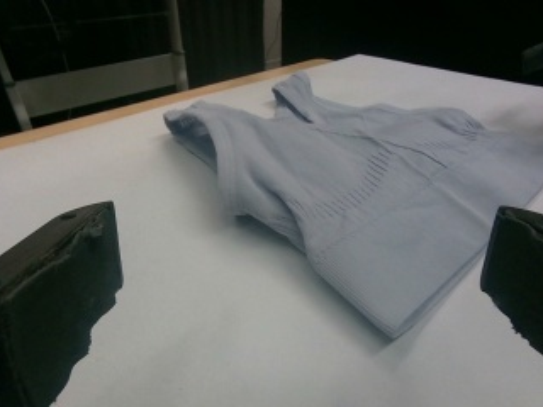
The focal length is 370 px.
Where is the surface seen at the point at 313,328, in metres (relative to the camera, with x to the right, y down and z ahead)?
(0.022, 0.066, 0.195)

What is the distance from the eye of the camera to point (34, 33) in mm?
1410

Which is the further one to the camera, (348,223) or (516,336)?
(348,223)

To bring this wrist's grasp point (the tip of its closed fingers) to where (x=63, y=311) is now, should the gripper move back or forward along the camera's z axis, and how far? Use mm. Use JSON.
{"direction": "back", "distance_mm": 47}

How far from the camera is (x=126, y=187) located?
12.50 inches

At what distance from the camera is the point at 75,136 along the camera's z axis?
411 mm

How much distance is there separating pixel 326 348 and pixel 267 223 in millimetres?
86

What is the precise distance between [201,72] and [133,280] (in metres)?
2.137

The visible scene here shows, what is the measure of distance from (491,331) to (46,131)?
0.521m

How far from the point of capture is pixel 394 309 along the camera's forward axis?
0.622ft

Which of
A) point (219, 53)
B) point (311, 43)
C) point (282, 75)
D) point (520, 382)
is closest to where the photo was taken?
point (520, 382)

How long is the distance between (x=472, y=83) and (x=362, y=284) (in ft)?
1.674

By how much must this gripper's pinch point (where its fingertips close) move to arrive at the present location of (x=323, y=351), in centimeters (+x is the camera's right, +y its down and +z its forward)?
(1.8, 6.6, 6.9)

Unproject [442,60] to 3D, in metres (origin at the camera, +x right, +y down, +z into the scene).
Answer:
(0.382, -0.322, 0.828)

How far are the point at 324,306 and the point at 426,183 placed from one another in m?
0.130

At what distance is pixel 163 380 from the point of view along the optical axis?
169mm

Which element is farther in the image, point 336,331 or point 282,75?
point 282,75

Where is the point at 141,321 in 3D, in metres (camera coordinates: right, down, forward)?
(-0.071, 0.064, 0.198)

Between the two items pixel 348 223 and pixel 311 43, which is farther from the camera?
pixel 311 43

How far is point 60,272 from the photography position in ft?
0.216

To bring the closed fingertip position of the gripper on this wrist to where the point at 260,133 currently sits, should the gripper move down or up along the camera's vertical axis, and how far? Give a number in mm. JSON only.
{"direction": "up", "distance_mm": 63}

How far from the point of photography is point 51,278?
0.209 ft

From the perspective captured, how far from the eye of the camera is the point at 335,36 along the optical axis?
1.045 metres

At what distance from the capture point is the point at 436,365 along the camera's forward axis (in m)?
0.176

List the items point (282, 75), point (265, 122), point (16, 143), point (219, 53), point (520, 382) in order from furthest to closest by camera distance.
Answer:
point (219, 53) > point (282, 75) > point (16, 143) > point (265, 122) > point (520, 382)

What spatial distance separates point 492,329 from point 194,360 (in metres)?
0.154

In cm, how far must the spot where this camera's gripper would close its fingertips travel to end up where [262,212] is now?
12.5
